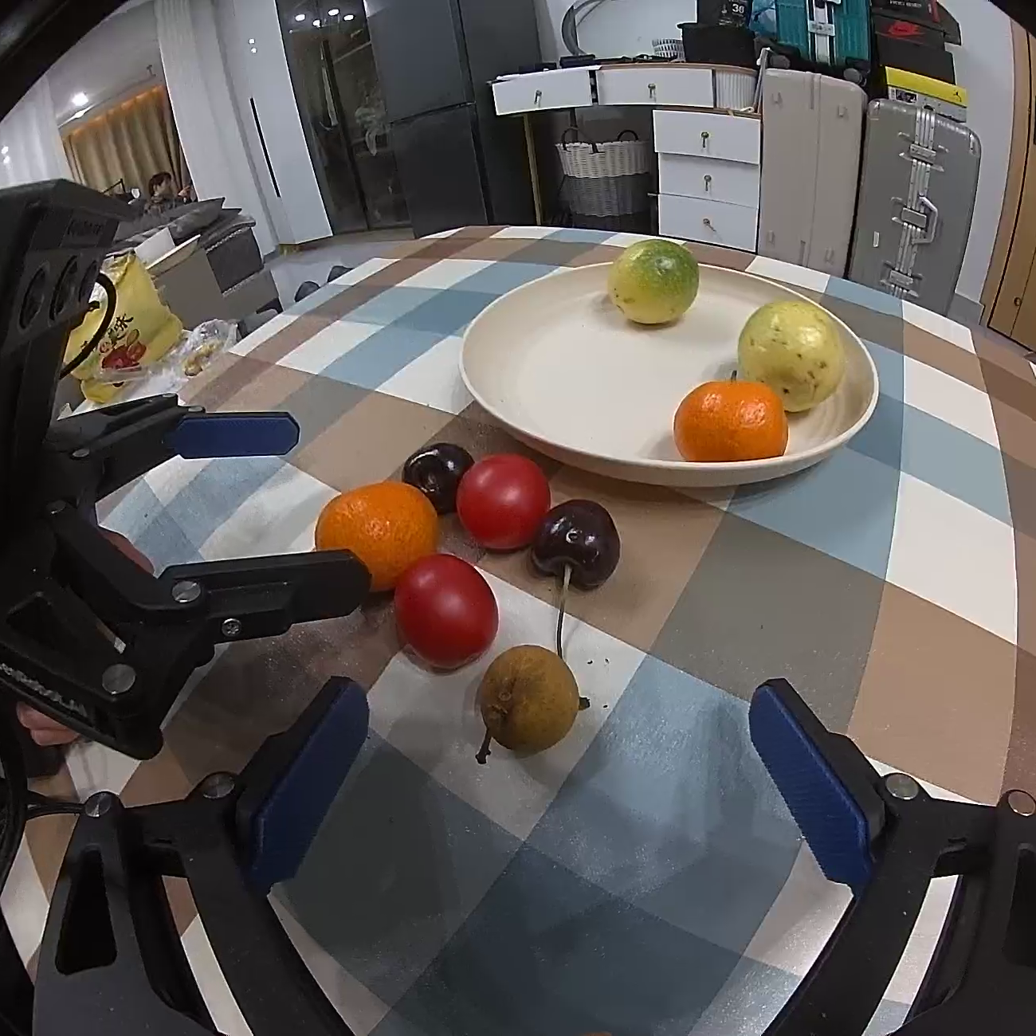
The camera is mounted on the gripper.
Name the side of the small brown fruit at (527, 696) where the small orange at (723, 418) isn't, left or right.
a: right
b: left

b

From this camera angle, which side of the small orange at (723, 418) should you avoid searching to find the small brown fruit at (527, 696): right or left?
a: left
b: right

b

